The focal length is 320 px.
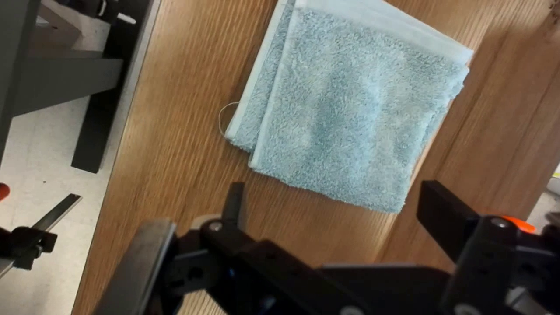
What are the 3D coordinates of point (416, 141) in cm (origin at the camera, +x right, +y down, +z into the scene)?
(13.3, -1.7, 31.7)

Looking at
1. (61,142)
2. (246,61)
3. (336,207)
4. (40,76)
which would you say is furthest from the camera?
(61,142)

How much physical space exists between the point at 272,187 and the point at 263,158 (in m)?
0.039

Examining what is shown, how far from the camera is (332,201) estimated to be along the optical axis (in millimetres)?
330

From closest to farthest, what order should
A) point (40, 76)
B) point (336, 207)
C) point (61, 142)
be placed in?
point (336, 207), point (40, 76), point (61, 142)

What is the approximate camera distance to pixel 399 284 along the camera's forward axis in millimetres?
87

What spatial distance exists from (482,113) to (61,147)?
1.117m

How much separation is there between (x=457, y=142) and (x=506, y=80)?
0.077m

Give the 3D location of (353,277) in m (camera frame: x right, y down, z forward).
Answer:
(0.020, 0.033, 0.091)

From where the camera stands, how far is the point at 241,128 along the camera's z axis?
27.6 centimetres

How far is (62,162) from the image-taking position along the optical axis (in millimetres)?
1015

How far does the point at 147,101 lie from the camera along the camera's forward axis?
266 mm

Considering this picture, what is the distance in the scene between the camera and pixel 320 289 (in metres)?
0.076

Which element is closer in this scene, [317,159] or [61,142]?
[317,159]

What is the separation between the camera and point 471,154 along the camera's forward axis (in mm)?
345

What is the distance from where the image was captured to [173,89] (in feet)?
0.878

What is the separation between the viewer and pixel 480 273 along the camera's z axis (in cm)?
8.1

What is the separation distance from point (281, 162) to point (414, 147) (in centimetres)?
13.5

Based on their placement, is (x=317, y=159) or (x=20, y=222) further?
(x=20, y=222)

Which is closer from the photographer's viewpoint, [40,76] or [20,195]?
[40,76]

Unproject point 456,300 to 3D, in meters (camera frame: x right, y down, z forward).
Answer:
(0.039, 0.032, 0.072)

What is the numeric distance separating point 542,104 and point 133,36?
94.6 cm

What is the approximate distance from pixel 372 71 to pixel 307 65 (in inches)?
2.40
